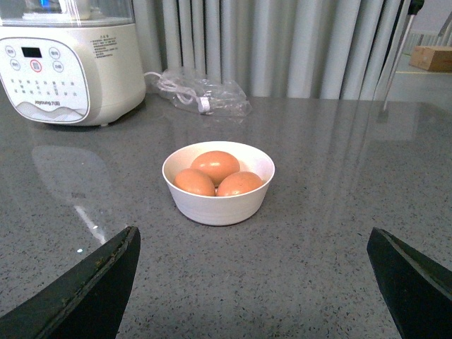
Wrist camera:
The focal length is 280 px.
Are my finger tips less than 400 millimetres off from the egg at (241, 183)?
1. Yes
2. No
1
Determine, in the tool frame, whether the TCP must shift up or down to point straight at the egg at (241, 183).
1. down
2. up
1
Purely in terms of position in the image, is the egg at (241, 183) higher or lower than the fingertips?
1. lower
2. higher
2
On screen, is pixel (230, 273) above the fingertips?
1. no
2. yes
1
